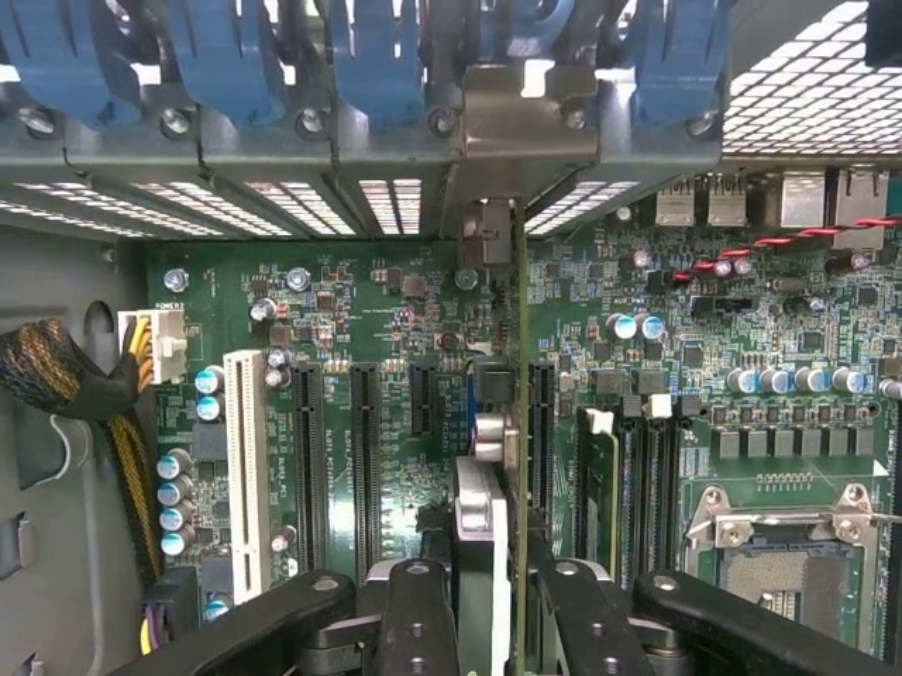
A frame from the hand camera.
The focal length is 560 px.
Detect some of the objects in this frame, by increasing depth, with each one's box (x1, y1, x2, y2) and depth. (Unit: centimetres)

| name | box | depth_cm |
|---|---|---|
| blue plastic clip | [0, 0, 141, 131] | 7.0 |
| blue plastic clip | [168, 0, 286, 128] | 7.1 |
| blue plastic clip | [624, 0, 733, 127] | 7.3 |
| blue plastic clip | [327, 0, 424, 127] | 7.5 |
| blue plastic clip | [507, 0, 575, 59] | 7.8 |
| black cable bundle | [0, 318, 163, 589] | 12.4 |
| white power connector | [117, 308, 187, 384] | 17.6 |
| white expansion slot | [224, 349, 271, 604] | 18.1 |
| silver capacitor | [156, 448, 193, 480] | 18.8 |
| silver capacitor | [156, 476, 193, 507] | 18.9 |
| silver capacitor | [159, 500, 196, 532] | 18.9 |
| silver capacitor | [161, 525, 194, 556] | 18.9 |
| black expansion slot | [529, 362, 555, 530] | 19.3 |
| black expansion slot | [292, 363, 328, 572] | 19.5 |
| black expansion slot | [409, 363, 441, 437] | 19.5 |
| black expansion slot | [351, 363, 381, 584] | 19.5 |
| silver capacitor | [726, 368, 758, 394] | 19.7 |
| silver capacitor | [760, 368, 791, 394] | 19.7 |
| silver capacitor | [795, 368, 830, 393] | 19.8 |
| green motherboard | [148, 204, 902, 655] | 20.4 |

